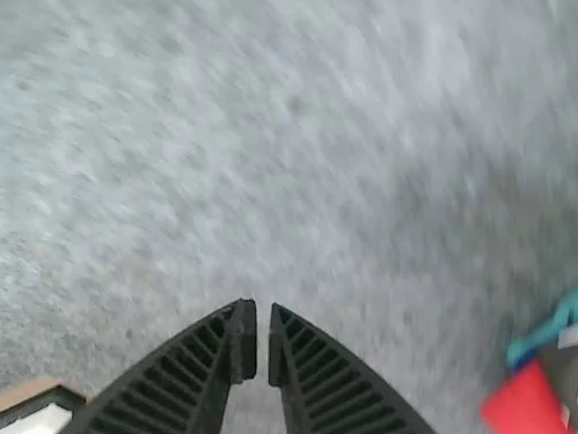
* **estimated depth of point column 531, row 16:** 8 inches.
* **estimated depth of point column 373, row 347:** 9 inches.
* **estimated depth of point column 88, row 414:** 3 inches.
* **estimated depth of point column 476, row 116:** 8 inches.
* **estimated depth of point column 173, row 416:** 4 inches.
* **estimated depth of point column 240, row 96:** 8 inches.
